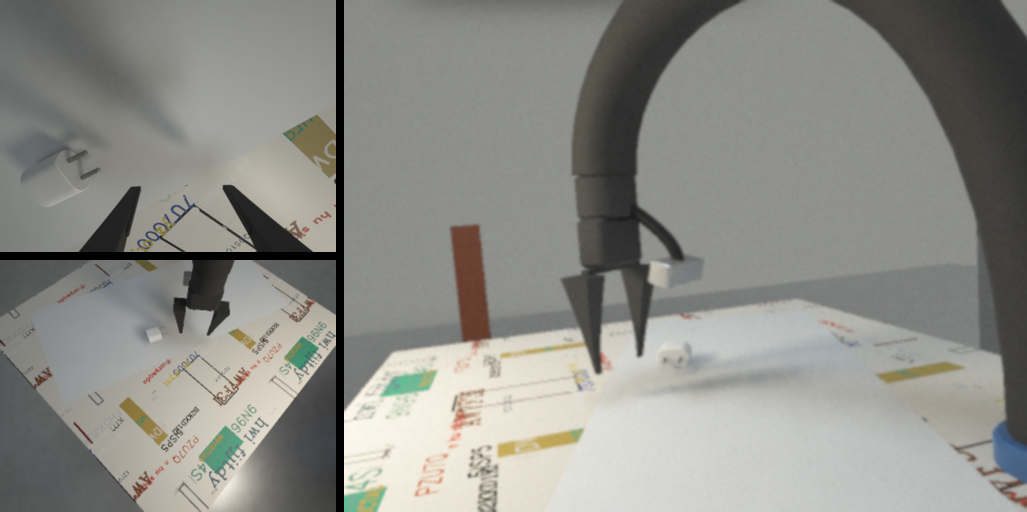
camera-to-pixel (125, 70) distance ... 4 inches
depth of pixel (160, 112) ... 5 inches
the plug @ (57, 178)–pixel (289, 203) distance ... 9 inches
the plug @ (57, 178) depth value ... 4 inches
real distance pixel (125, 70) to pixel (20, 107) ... 4 inches
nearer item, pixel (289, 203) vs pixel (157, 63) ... pixel (157, 63)
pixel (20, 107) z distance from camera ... 5 inches
